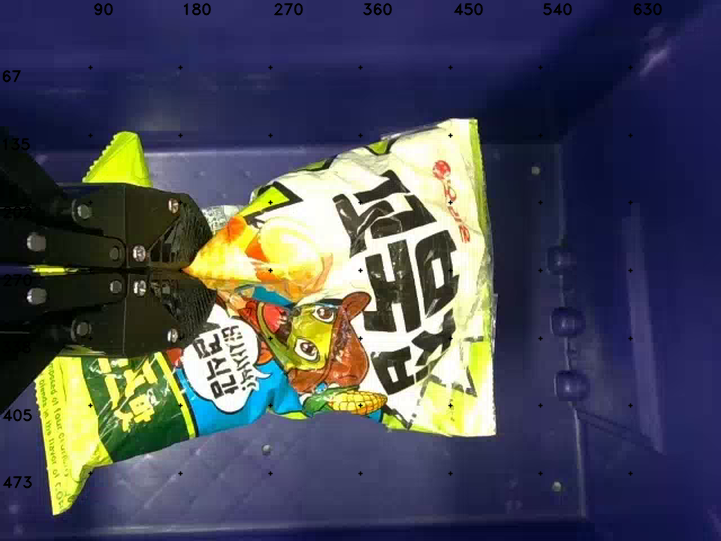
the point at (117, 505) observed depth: 0.22 metres
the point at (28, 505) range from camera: 0.22 metres
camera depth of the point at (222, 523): 0.22 metres
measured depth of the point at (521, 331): 0.23 metres
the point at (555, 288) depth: 0.23 metres
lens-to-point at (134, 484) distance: 0.22 metres
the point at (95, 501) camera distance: 0.22 metres
